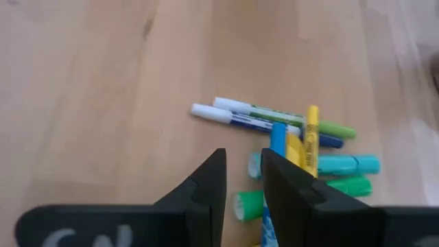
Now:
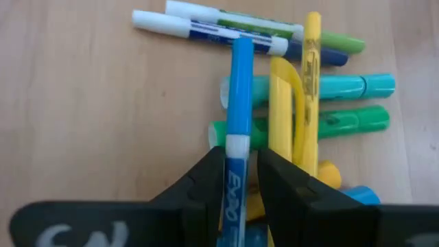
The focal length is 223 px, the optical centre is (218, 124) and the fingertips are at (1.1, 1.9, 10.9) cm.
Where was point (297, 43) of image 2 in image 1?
[303, 129]
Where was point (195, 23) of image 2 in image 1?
[234, 115]
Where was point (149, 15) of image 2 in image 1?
[203, 107]
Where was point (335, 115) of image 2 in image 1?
[330, 184]
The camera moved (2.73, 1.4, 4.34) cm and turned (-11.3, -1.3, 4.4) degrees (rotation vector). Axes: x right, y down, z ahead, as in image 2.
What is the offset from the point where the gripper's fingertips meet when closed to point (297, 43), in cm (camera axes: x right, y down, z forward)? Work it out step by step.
Same point in image 1: (303, 129)
Lens distortion: small
Without the rotation = (303, 129) rotated by (11.3, 1.3, -4.4) degrees = (309, 78)
Shift in y = 78 - 43 = 35 px
Pixels from centre = 78 - 124 = -46 px
Depth = (focal length × move down - pixels from centre × move ahead) / shift = (223 × 1.4 - (-46) × 4.34) / 35 = (312.2 - (-199.64)) / 35 = 511.84 / 35 = 14.6 cm
Right of the camera = (x - centre x) × depth / focal length = (297 - 218) × 14.6 / 223 = 5.2 cm
Down from the camera = (y - centre y) × depth / focal length = (43 - 124) × 14.6 / 223 = -5.3 cm
From the fingertips = (right, down, depth) - fingertips = (5.2, -5.3, 14.6) - (1.1, 1.9, 10.9) = (4.1, -7.2, 3.7) cm
Between the fingers? no
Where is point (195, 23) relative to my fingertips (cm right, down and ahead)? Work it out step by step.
Same point in image 1: (234, 115)
Lens distortion: small
Without the rotation = (234, 115) rotated by (11.3, 1.3, -4.4) degrees = (237, 69)
Shift in y = 69 - 23 = 46 px
Pixels from centre = 69 - 124 = -55 px
Depth = (focal length × move down - pixels from centre × move ahead) / shift = (223 × 1.4 - (-55) × 4.34) / 46 = (312.2 - (-238.7)) / 46 = 550.9 / 46 = 12.0 cm
Right of the camera = (x - centre x) × depth / focal length = (195 - 218) × 12.0 / 223 = -1.2 cm
Down from the camera = (y - centre y) × depth / focal length = (23 - 124) × 12.0 / 223 = -5.4 cm
From the fingertips = (right, down, depth) - fingertips = (-1.2, -5.4, 12.0) - (1.1, 1.9, 10.9) = (-2.3, -7.3, 1.1) cm
Between the fingers? no
